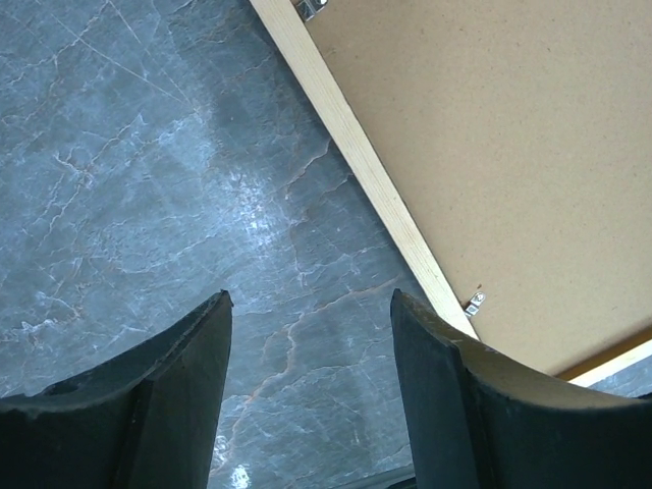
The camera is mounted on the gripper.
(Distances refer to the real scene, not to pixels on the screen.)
straight-line distance point (216, 403) to point (590, 380): 31.1 cm
camera depth of point (36, 366): 27.8 cm
depth reading for point (287, 169): 24.4 cm
distance from camera to point (368, 176): 24.3 cm
distant one of point (216, 403), point (4, 214): Point (4, 214)
camera range to point (590, 380): 32.7 cm
